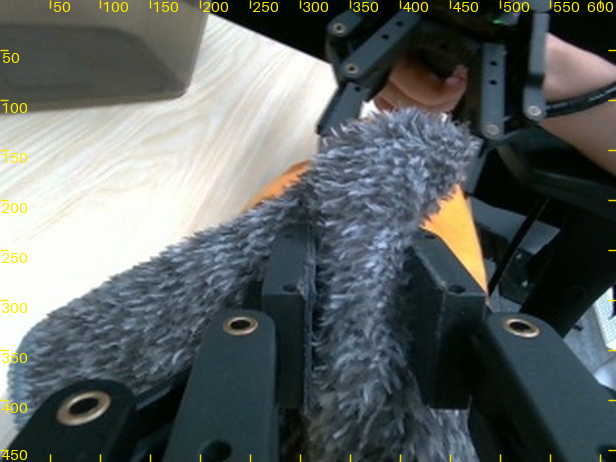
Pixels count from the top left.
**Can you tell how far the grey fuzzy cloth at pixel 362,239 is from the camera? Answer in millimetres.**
99

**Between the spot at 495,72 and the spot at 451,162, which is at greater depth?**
spot at 495,72

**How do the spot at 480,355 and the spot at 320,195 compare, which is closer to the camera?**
spot at 480,355

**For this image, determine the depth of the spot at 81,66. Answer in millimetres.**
268

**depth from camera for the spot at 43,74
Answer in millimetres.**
257

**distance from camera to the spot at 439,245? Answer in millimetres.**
98

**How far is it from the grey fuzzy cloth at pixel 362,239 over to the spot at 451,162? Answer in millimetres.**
45

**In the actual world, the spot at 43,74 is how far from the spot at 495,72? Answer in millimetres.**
257

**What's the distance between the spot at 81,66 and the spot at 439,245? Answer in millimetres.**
267

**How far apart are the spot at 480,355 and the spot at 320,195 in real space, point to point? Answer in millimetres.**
60

